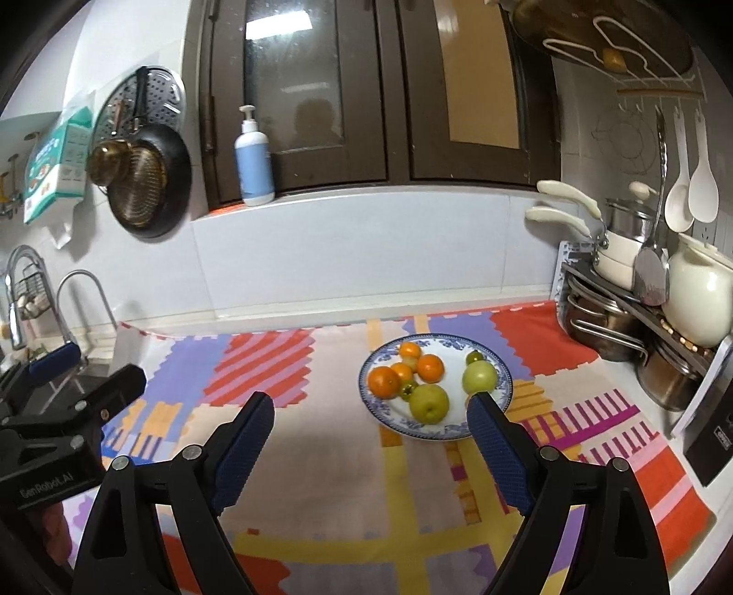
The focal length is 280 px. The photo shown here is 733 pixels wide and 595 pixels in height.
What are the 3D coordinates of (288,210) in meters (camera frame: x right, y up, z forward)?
(-0.136, 0.175, 0.434)

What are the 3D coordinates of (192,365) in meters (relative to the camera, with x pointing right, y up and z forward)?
(-0.335, -0.095, 0.450)

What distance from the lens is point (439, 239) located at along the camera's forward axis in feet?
1.558

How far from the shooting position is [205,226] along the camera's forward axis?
0.431m

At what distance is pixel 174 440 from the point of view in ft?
0.974

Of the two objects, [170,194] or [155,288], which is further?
[155,288]

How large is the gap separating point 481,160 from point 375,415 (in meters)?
0.494

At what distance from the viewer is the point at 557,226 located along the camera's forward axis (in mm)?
466

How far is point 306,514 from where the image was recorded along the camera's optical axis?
0.740 ft

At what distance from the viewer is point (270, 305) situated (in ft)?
1.697

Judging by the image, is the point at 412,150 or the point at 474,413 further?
the point at 412,150

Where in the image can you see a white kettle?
(701, 297)

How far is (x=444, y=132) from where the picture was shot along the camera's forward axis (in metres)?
0.437

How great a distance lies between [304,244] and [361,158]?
0.191m

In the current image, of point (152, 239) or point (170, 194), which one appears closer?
point (170, 194)

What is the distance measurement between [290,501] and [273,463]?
0.056 meters

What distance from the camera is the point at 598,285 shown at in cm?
36.3

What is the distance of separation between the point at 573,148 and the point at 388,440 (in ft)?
2.136

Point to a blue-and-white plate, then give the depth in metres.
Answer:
(458, 343), 0.451 metres
